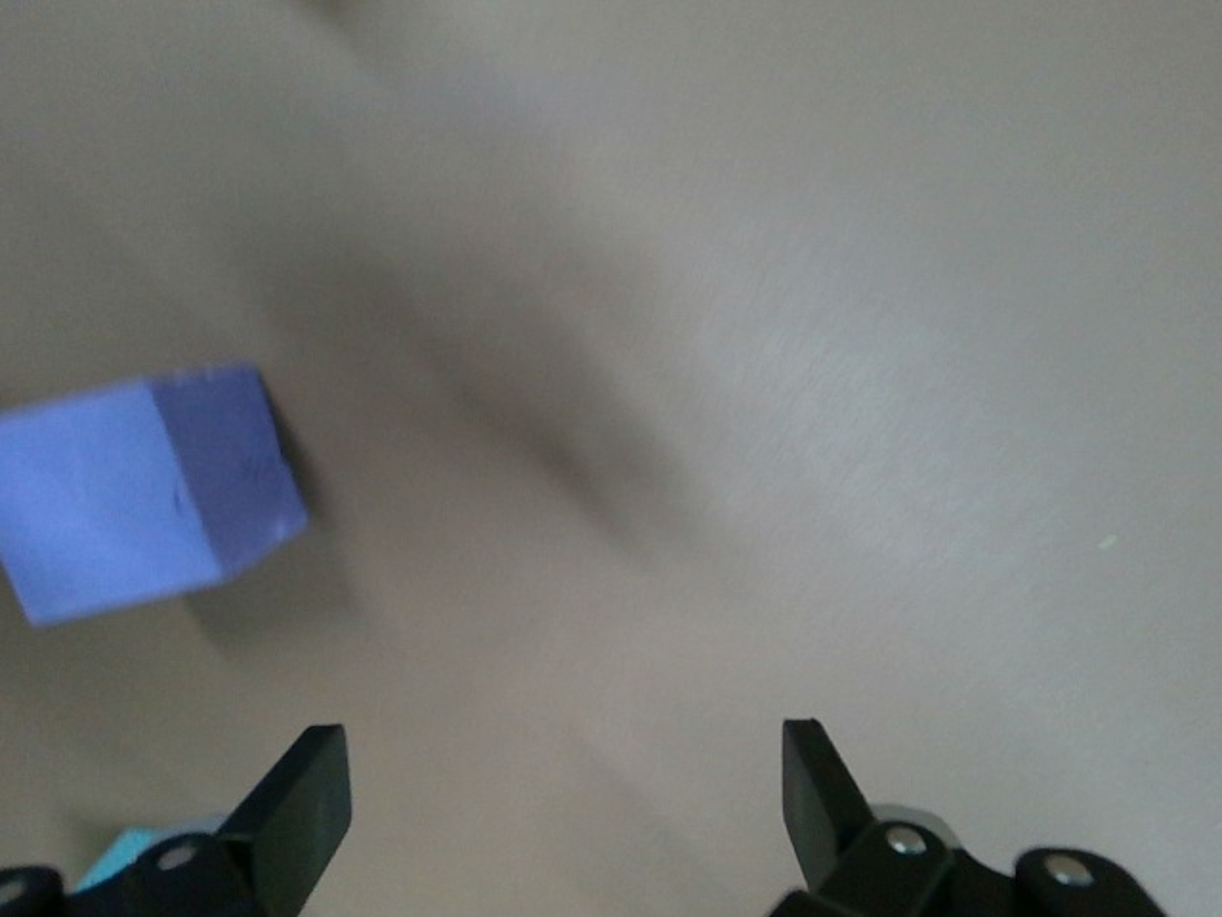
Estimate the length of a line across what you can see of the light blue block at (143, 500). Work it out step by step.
Real size ≈ 5.8 cm
Edge pixels: (116, 387), (167, 594)
Apparent size = √((167 - 116)² + (594 - 387)²) = 213 px
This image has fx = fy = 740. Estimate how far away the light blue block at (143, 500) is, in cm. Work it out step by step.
Depth = focal length · real size / apparent size = 740 · 5.8 / 213 = 20.2 cm
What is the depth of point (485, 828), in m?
0.29
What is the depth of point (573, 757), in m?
0.28
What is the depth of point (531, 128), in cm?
23.1
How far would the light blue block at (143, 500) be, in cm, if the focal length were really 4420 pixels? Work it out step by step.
Depth = focal length · real size / apparent size = 4420 · 5.8 / 213 = 120.4 cm
